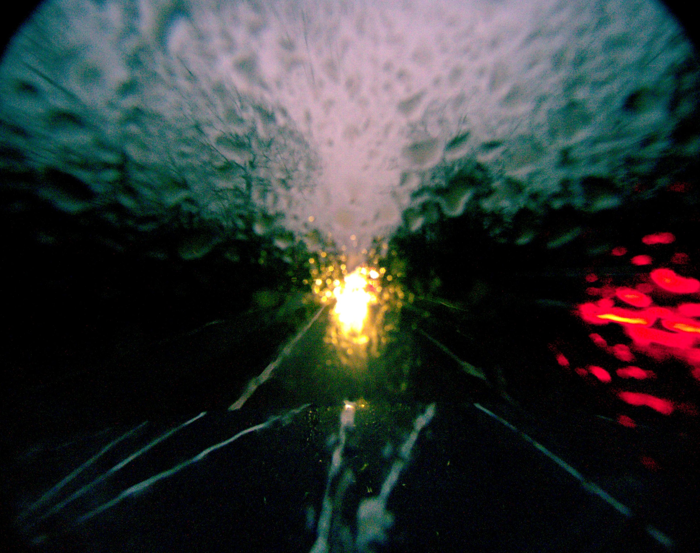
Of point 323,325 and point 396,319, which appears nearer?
point 323,325

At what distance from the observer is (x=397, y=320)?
31.1 feet

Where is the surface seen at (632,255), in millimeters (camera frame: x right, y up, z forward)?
(12221, 1046, 10688)

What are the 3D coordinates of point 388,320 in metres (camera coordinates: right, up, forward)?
(1.39, -1.56, 9.24)

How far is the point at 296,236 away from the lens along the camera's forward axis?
1806 inches

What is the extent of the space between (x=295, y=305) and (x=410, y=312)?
7.84 metres

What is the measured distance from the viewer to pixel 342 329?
7960mm

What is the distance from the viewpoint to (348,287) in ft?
92.6

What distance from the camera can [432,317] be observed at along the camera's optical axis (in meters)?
10.0

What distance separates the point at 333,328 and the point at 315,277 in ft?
177

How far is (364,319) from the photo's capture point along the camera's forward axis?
961 centimetres

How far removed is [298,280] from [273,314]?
107 feet

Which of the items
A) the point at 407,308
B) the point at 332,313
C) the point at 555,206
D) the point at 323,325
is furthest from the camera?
the point at 555,206

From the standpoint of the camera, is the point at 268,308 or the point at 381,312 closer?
the point at 381,312

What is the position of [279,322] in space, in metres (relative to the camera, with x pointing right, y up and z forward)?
(-2.86, -1.73, 9.81)

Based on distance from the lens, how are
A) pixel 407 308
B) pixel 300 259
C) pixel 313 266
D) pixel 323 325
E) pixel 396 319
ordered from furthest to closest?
1. pixel 313 266
2. pixel 300 259
3. pixel 407 308
4. pixel 396 319
5. pixel 323 325

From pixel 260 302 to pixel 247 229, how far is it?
18.1 metres

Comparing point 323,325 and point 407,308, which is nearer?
point 323,325

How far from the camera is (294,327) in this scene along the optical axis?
8.71 meters

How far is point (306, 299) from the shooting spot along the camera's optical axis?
20.0 m

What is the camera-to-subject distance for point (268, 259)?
41.1 metres

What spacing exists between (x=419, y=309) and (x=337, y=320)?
4866 mm

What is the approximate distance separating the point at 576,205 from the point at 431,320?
1505 centimetres
